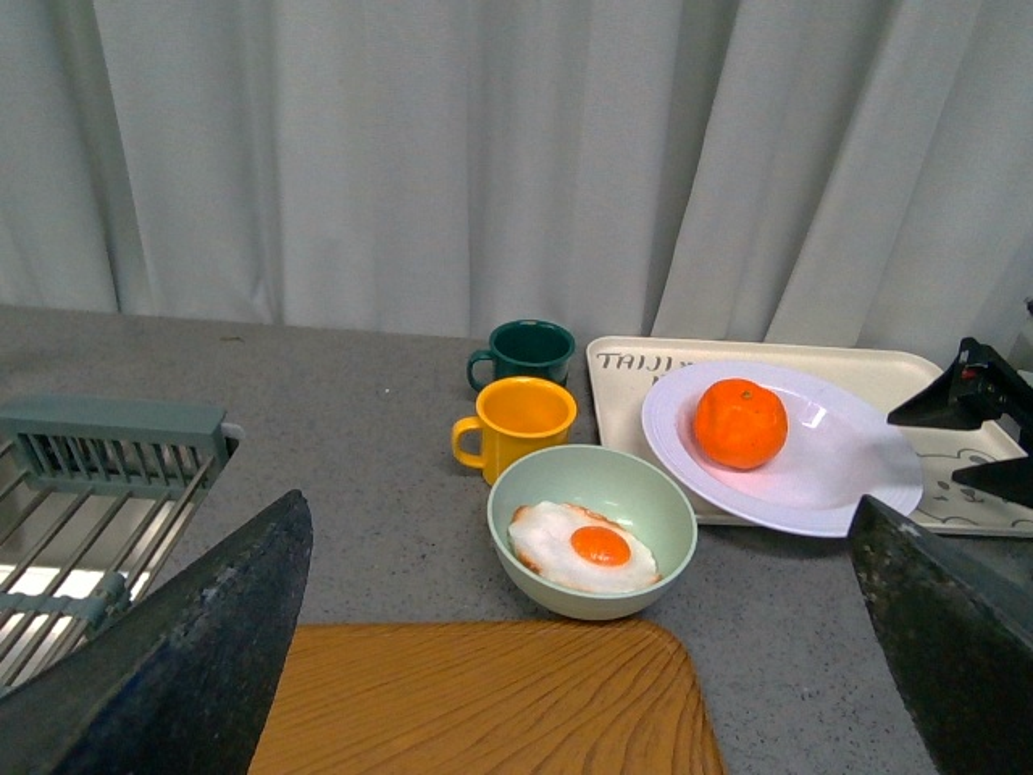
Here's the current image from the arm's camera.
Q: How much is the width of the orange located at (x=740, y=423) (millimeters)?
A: 75 millimeters.
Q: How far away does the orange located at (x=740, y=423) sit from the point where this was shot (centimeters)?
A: 51.2 centimeters.
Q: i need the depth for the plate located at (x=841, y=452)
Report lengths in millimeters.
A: 566 millimeters.
